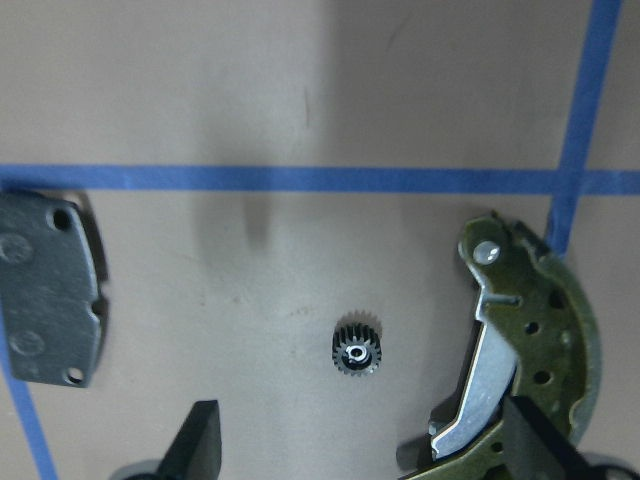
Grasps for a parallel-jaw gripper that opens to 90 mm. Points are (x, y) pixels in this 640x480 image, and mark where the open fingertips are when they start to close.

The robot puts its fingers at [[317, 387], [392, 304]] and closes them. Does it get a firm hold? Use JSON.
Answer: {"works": true}

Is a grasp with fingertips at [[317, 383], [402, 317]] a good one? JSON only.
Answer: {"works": true}

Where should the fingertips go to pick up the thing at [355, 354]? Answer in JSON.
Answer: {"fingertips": [[356, 311], [358, 386]]}

